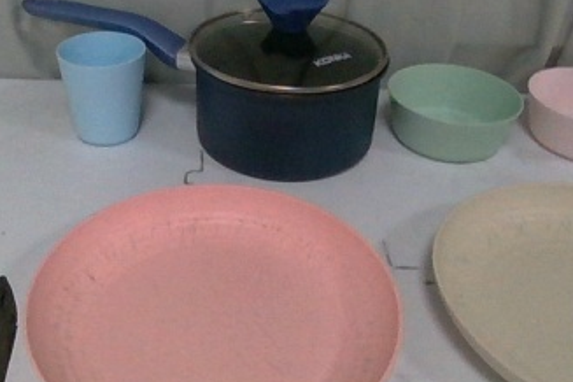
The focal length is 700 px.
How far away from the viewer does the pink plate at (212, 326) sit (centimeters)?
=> 43.7
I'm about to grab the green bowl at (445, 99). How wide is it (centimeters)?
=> 11.3
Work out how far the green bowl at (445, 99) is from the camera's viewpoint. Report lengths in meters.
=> 0.680
